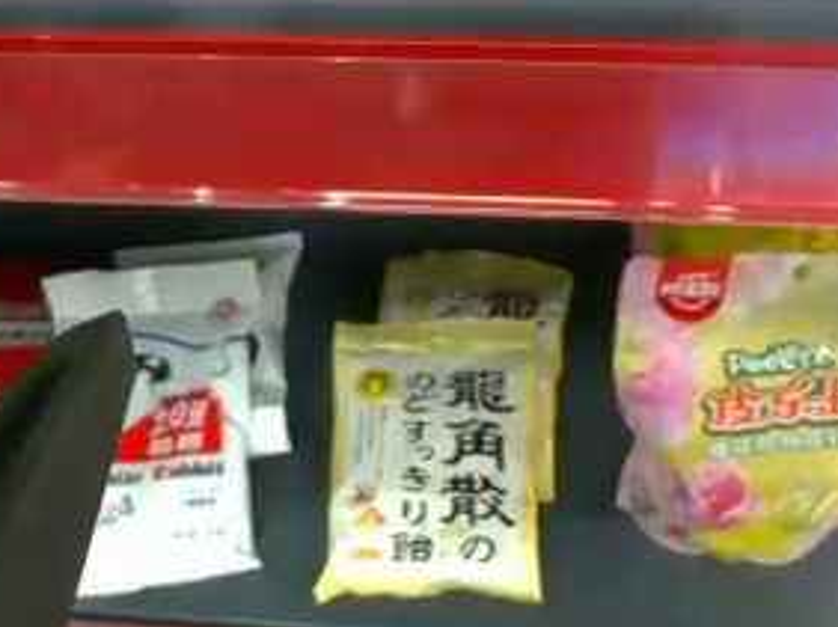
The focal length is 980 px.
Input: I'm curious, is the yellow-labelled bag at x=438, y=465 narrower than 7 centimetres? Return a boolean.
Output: false
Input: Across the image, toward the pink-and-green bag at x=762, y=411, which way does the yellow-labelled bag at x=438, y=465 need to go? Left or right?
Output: right
